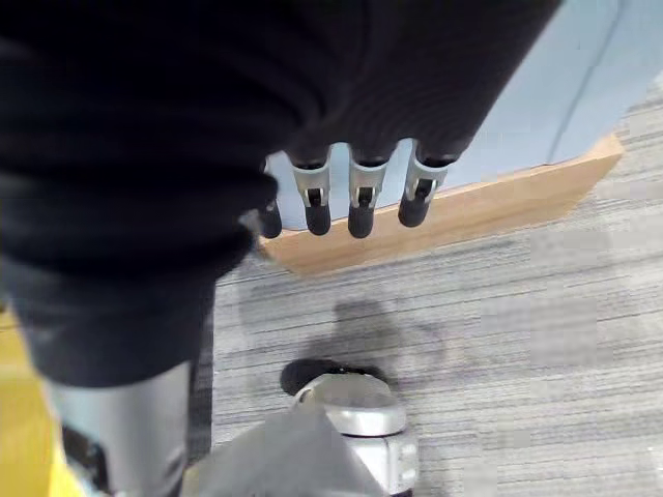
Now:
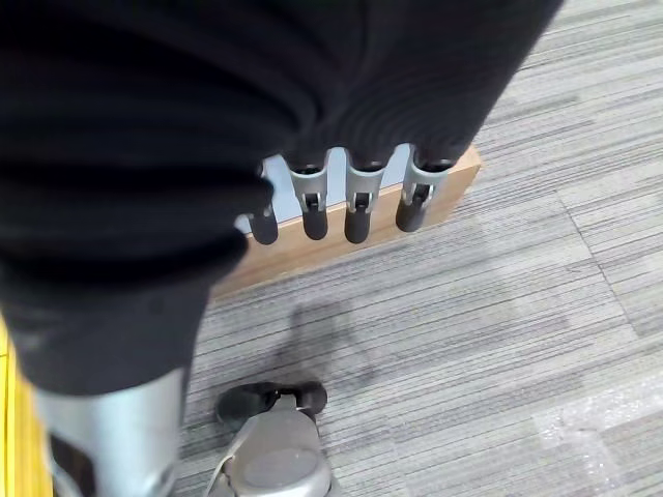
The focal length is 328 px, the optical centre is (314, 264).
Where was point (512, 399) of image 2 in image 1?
[627, 426]
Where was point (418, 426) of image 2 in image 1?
[509, 437]
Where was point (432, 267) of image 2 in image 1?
[541, 269]
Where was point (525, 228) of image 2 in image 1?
[661, 235]
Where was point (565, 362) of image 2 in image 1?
out of view
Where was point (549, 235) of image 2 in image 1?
out of view
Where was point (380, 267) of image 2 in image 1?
[479, 263]
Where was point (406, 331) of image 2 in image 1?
[504, 335]
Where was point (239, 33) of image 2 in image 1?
on the gripper
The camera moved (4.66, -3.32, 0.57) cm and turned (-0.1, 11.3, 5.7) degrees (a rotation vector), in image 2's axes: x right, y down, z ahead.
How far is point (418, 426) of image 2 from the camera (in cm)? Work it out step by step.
In image 1: (509, 437)
Lens distortion: small
Without the rotation = (509, 437) rotated by (0.1, -11.3, -5.7) degrees = (444, 405)
Shift in x = 444 - 418 = 26 px
Pixels from centre = 444 - 314 = 130 px
Depth = (focal length · move right - pixels from centre · move ahead) / shift = (328 · 4.66 - 130 · 0.57) / 26 = (1528.48 - 74.1) / 26 = 1454.38 / 26 = 55.9 cm
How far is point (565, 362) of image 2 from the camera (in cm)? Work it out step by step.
In image 1: out of view, so can't triangulate
Estimated depth ≈ 57.7 cm
